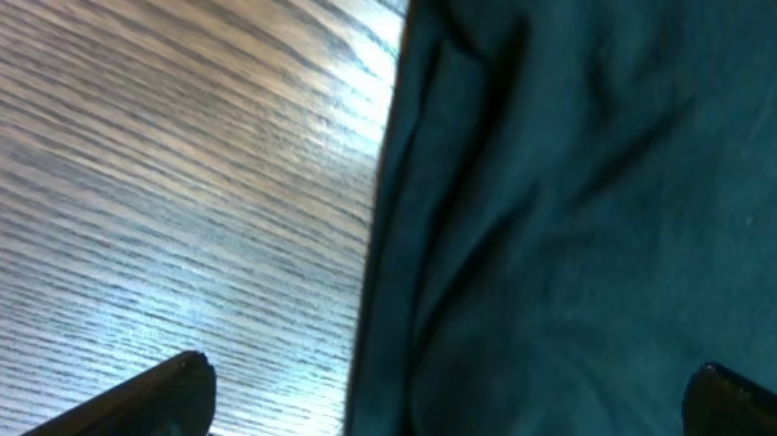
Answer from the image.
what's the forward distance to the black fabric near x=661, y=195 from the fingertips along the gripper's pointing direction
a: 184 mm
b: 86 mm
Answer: b
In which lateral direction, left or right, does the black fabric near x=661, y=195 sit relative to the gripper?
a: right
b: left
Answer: a
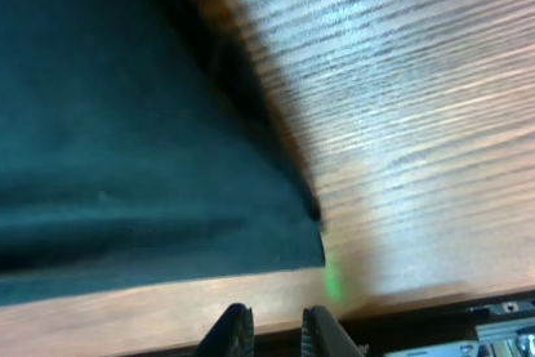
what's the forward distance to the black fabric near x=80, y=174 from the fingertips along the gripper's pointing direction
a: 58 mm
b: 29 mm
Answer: a
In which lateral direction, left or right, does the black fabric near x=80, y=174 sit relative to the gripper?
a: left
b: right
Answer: a
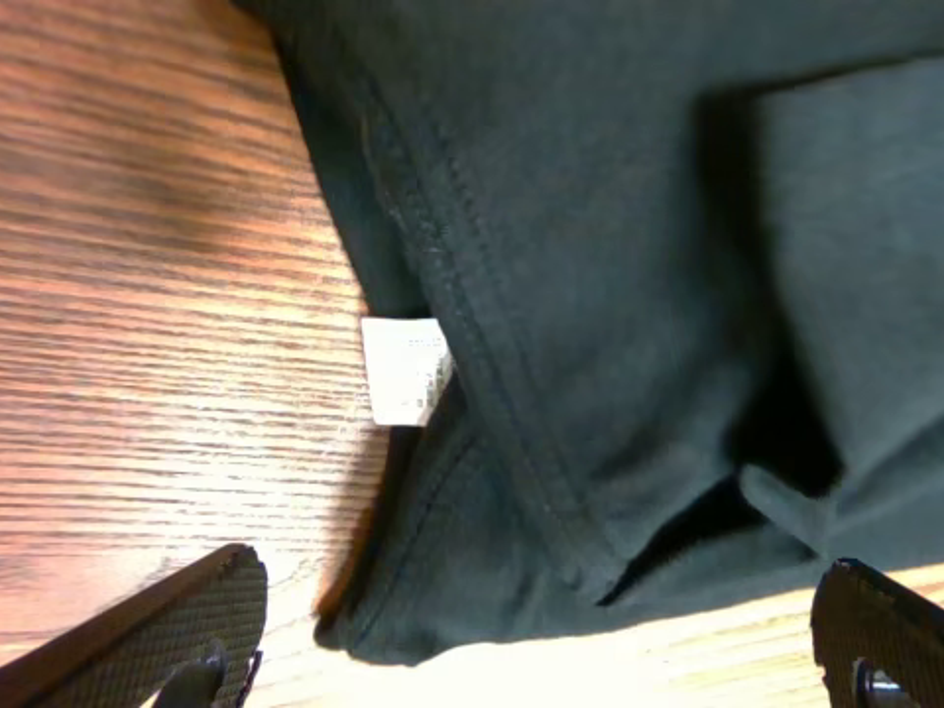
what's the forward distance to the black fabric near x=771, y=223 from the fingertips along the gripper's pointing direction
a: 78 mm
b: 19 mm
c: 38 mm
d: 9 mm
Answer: a
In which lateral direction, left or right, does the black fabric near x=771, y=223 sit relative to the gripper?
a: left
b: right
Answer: b
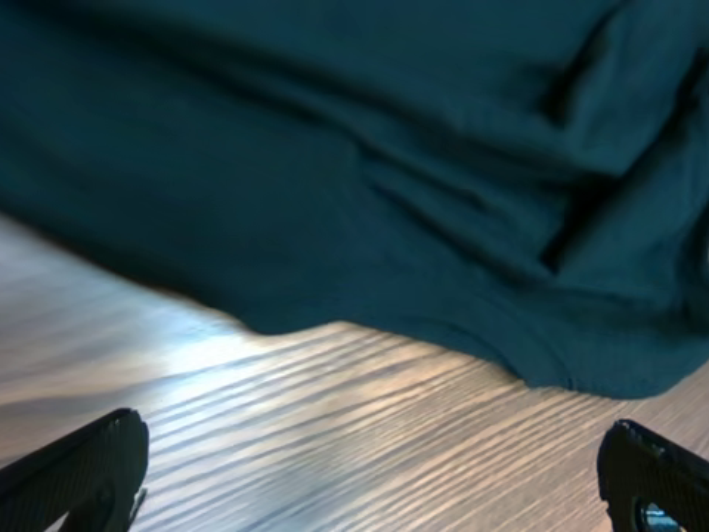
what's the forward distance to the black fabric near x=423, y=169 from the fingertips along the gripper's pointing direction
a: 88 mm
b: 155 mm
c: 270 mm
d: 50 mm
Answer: b
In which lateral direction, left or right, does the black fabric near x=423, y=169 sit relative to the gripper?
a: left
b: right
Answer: b
